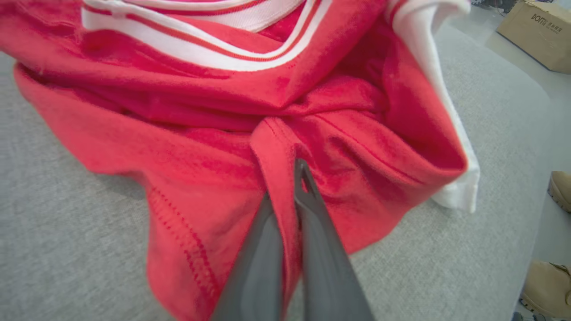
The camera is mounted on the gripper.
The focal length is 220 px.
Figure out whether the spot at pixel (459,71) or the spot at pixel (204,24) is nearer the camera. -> the spot at pixel (204,24)
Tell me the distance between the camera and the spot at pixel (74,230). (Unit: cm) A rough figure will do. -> 9 centimeters
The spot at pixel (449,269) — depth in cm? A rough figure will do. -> 12 centimeters
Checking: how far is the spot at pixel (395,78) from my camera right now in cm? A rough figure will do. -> 11 centimeters
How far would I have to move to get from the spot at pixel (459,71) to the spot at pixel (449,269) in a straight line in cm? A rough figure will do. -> 23 centimeters
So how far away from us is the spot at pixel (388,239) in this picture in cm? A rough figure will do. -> 12 centimeters
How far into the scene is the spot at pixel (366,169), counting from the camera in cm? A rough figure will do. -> 11 centimeters
